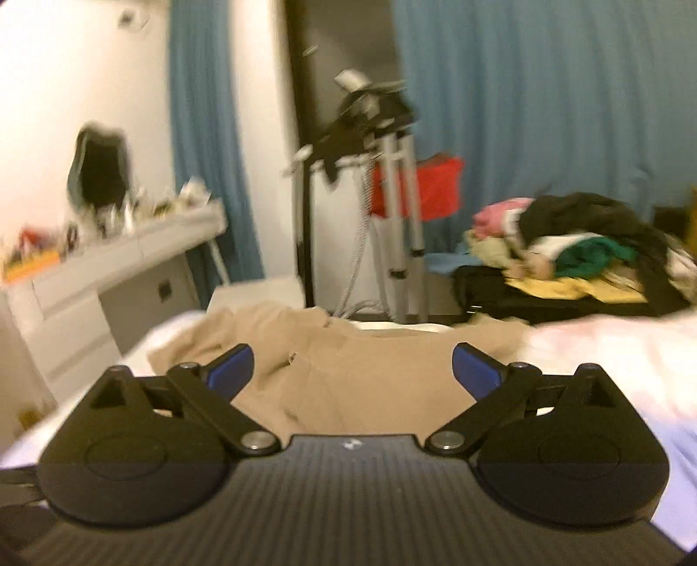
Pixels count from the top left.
Query: Estimate the distance between the camera and the point at column 221, row 269. I need it in centimeters.
Result: 164 centimetres
Query: The point at column 421, row 264 from the point at column 98, row 251, distance? I need it in centimeters.
Result: 118 centimetres
Query: From the camera's point of view, is the point at column 538, row 156 more than 50 centimetres away?
Result: Yes
